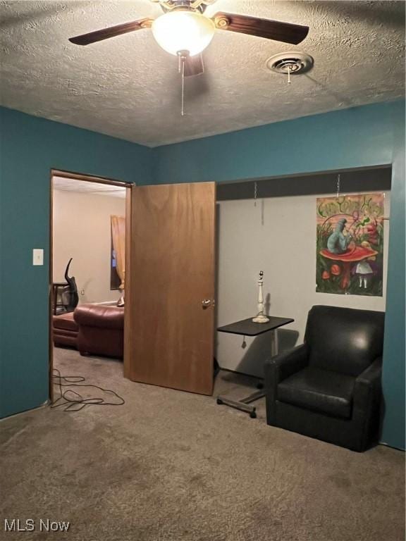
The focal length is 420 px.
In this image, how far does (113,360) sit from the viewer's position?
501 centimetres

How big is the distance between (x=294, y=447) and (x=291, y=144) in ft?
7.58

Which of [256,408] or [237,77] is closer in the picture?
[237,77]

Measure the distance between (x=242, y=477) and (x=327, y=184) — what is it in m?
2.64

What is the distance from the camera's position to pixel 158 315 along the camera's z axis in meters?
4.05

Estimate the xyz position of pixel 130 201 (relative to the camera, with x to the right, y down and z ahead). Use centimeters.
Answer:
(-73, -70, 419)

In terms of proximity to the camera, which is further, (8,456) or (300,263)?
(300,263)

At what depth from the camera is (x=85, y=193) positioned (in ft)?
24.3

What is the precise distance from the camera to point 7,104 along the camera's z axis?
3.09 metres

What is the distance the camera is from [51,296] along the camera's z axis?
3.58m

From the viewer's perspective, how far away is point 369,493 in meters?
2.35

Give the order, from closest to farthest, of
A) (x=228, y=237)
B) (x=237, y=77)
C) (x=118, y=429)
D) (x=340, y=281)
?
(x=237, y=77) < (x=118, y=429) < (x=340, y=281) < (x=228, y=237)

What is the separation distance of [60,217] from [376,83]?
5721 millimetres

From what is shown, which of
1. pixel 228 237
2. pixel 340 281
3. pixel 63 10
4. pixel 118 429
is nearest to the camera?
pixel 63 10

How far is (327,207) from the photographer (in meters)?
3.88

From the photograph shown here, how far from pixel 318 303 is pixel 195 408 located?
1.52 m

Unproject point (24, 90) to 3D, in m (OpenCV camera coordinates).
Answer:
(-1.20, -1.21, 2.79)

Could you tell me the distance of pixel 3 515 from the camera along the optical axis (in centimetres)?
212

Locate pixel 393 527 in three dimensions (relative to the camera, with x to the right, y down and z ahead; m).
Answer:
(0.95, 1.28, 2.08)

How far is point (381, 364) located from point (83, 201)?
19.3 feet

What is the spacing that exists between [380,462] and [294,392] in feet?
2.25

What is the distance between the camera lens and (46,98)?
2.93 metres

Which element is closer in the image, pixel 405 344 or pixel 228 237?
pixel 405 344
